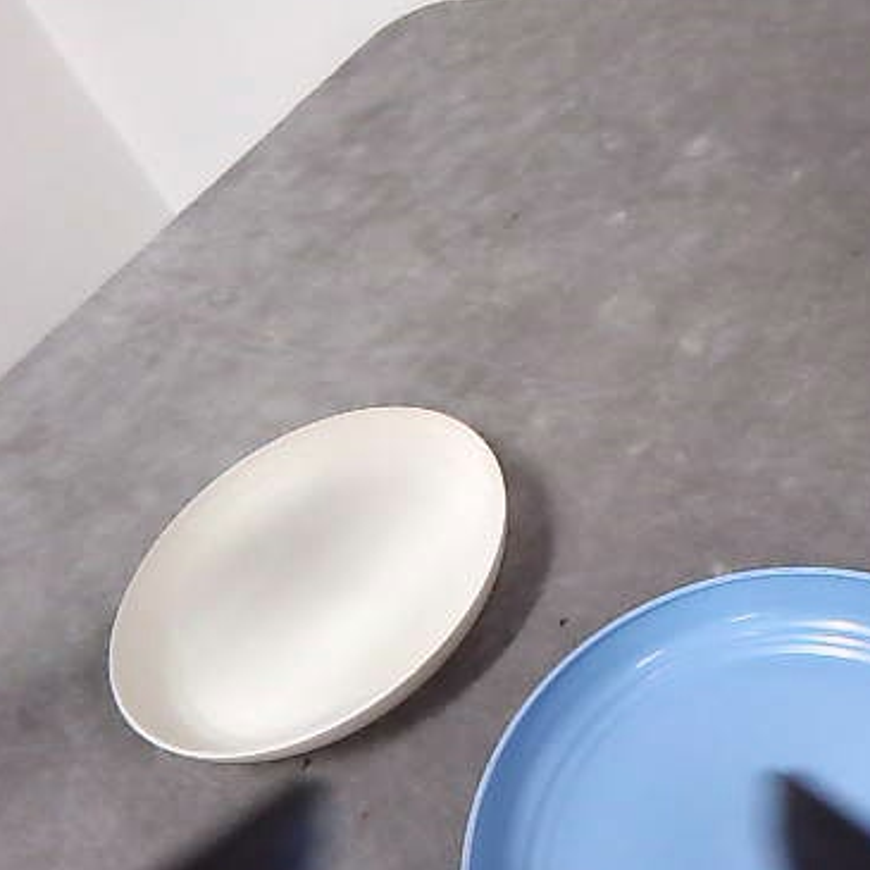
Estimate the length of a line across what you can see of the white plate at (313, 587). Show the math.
Real size ≈ 19.5 cm
Opposite edges: (124, 711), (497, 463)
Size in pixels = √((497 − 124)² + (711 − 463)²) = 448 px
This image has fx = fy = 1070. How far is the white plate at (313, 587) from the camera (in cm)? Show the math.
Distance from the camera = focal length × real size / size in pixels = 1070 × 19.5 / 448 = 46.6 cm
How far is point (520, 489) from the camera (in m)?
0.503
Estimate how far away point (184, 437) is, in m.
0.637
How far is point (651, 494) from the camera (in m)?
0.470
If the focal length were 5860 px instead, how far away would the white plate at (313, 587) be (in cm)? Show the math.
Distance from the camera = focal length × real size / size in pixels = 5860 × 19.5 / 448 = 255.1 cm
